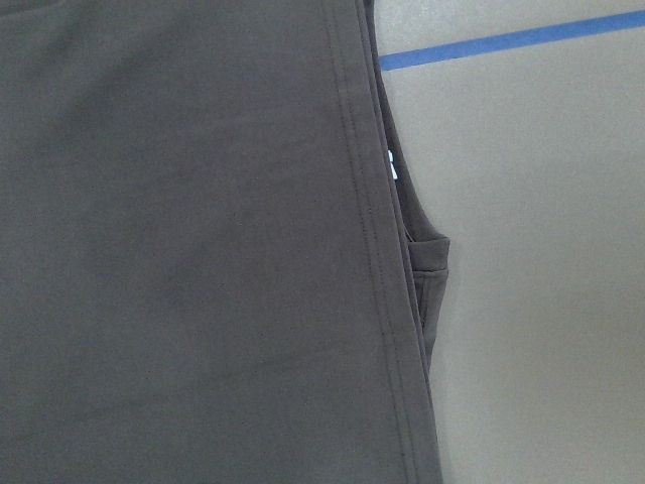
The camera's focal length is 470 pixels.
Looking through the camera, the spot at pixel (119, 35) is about 0.31m away.
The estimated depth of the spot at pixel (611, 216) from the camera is 0.28m.
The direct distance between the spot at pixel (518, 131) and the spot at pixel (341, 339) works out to 0.17m.
